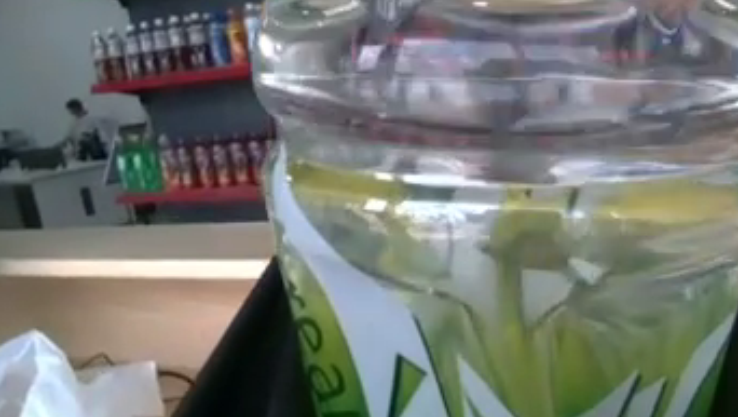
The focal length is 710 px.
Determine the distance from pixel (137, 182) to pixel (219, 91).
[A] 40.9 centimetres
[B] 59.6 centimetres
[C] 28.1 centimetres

[A] 40.9 centimetres

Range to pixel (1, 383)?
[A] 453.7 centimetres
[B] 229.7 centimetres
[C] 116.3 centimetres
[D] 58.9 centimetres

[D] 58.9 centimetres

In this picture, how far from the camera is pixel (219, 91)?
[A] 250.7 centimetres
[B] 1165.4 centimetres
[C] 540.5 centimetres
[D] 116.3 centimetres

[A] 250.7 centimetres

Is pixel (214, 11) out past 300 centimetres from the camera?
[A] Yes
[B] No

[B] No

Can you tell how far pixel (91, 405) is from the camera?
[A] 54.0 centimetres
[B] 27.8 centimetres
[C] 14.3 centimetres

[A] 54.0 centimetres

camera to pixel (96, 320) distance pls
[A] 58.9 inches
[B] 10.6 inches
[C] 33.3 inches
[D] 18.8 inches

[C] 33.3 inches

